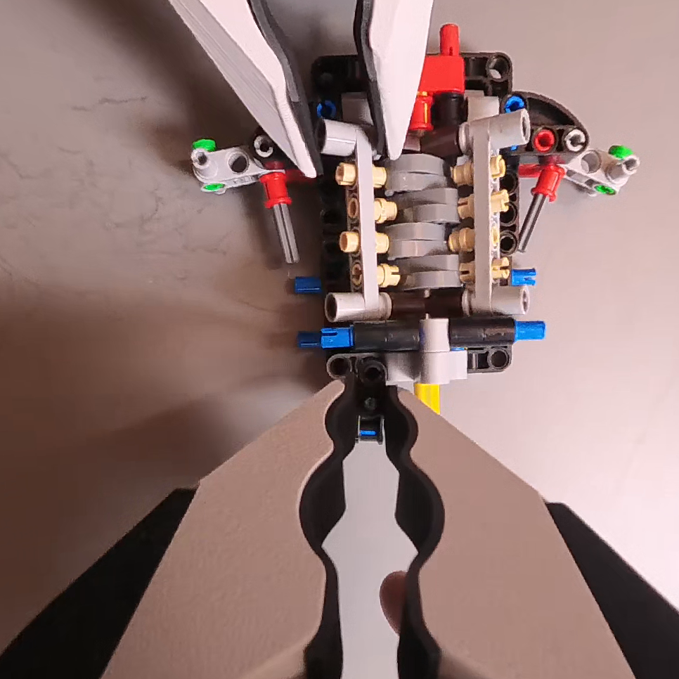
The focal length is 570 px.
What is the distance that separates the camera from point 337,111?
163 mm

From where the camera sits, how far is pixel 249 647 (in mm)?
65

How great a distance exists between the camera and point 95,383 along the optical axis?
180 millimetres

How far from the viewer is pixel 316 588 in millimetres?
73

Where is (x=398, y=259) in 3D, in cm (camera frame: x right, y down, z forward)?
(1.6, -1.9, 15.2)

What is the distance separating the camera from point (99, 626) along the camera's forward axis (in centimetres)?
6.9

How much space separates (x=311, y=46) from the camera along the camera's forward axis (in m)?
0.18

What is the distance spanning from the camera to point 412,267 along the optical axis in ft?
0.50

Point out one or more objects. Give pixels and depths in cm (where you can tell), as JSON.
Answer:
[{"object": "yellow axle", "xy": [429, 393]}, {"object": "lego assembly", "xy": [421, 231], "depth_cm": 14.8}]

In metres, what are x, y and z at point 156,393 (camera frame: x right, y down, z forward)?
(-0.056, 0.019, 0.179)

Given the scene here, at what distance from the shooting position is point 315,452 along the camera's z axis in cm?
10.4
